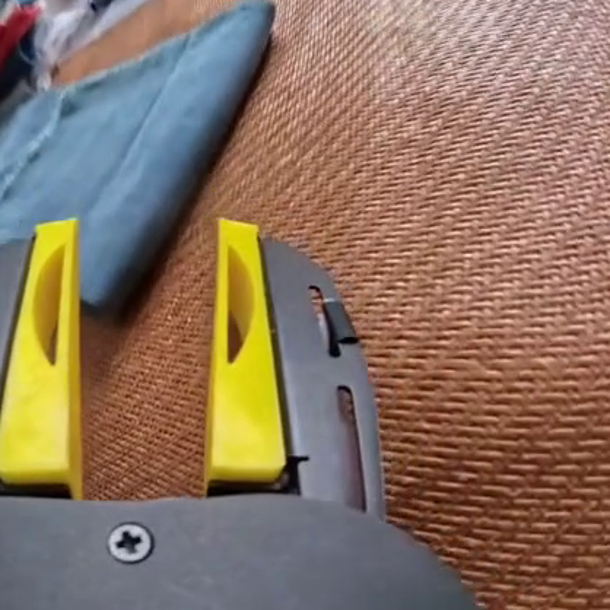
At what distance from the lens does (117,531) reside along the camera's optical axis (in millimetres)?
46

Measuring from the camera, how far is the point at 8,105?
2.270 feet

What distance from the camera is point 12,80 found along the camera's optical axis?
25.97 inches

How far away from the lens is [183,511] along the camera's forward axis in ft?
0.167

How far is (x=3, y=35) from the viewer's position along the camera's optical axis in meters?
0.584

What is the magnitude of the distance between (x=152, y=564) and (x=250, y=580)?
0.49 inches

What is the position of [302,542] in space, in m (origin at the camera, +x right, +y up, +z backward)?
(0.002, -0.032, -0.052)

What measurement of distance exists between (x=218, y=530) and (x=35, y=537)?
24 mm

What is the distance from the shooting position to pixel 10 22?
0.582 m

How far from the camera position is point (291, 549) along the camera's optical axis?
0.051m

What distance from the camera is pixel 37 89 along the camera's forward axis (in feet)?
2.238

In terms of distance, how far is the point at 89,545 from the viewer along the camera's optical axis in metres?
0.043

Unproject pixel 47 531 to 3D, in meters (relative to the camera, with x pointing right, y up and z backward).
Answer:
(-0.030, -0.031, -0.042)

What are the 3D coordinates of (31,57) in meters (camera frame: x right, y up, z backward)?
(-0.592, 0.561, -0.662)
